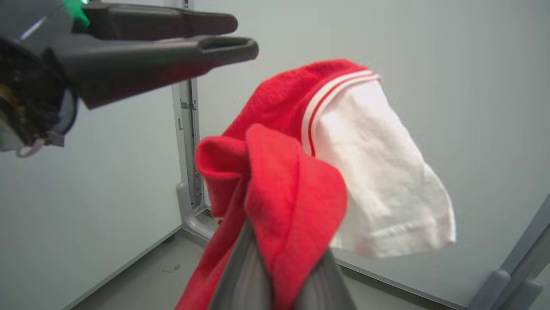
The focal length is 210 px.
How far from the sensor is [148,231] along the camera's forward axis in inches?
25.45

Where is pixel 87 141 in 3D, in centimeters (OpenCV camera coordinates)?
(-40.6, -2.8, 44.6)

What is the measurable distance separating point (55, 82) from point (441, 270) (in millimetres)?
801

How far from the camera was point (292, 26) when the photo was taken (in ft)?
1.71

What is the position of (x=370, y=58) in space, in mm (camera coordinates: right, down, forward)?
(221, -221, 479)

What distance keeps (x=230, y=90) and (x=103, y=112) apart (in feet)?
1.11

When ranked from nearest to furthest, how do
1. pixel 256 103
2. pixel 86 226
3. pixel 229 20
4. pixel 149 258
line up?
1. pixel 229 20
2. pixel 256 103
3. pixel 86 226
4. pixel 149 258

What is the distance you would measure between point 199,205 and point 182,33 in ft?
2.74

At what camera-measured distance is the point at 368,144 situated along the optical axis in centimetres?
15.6

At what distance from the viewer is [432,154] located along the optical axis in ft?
1.60

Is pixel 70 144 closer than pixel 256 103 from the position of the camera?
No

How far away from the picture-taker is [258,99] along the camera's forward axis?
18.8cm

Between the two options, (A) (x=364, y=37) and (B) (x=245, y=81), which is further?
(B) (x=245, y=81)

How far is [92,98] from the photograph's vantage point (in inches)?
3.80

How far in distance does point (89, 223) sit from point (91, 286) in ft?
0.61

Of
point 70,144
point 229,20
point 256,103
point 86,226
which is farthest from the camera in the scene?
point 86,226

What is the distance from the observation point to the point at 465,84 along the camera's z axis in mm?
423

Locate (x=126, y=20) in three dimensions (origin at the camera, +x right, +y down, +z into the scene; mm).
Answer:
(-90, -82, 124)

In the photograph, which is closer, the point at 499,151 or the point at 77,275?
the point at 499,151

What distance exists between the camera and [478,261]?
506 millimetres

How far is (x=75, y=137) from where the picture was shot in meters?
0.42

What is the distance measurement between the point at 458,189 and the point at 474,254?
0.18 m

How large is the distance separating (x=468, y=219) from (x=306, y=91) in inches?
22.66
